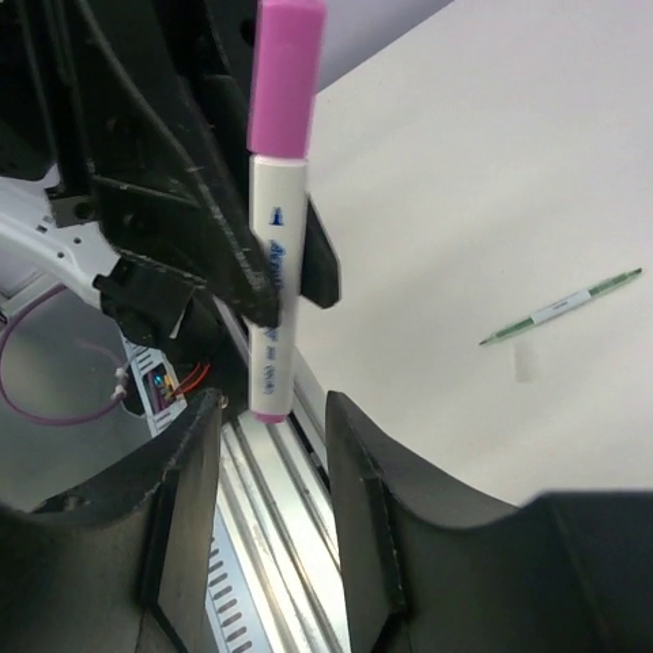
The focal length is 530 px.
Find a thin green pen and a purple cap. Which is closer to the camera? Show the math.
Thin green pen: at (580, 298), depth ~ 43.3 cm
Purple cap: at (290, 23), depth ~ 9.6 cm
Compare the depths: 9.6 < 43.3
Closer: purple cap
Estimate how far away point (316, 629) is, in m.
0.39
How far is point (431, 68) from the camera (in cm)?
65.5
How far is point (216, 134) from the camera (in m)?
0.16
